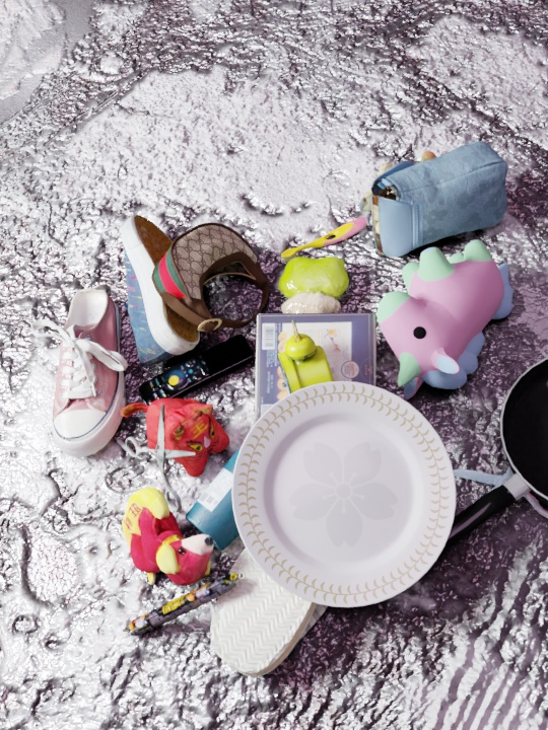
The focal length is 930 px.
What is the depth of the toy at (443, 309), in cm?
114.3
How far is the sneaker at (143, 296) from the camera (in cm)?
123.2
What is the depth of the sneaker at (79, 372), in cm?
116.8
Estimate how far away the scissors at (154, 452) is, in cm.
109.1
